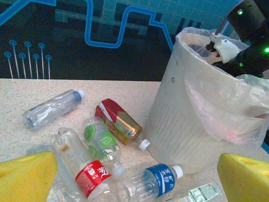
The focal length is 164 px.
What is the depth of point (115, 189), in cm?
32.9
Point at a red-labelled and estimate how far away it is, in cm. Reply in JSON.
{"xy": [94, 176], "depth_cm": 31.4}
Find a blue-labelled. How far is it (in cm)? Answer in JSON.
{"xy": [162, 178], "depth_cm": 34.8}
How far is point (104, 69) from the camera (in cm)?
64.8
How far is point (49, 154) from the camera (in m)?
0.09
